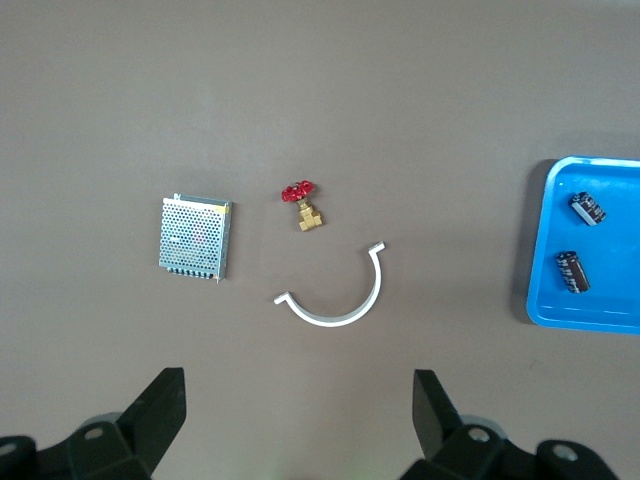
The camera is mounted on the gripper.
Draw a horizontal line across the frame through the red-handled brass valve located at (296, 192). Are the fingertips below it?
Yes.
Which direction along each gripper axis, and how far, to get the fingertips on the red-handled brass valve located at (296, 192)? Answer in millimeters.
Estimate: 31 millimeters left, 103 millimeters up and 432 millimeters forward.
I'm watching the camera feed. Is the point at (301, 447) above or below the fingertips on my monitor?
In the picture, the point at (301, 447) is below the fingertips.
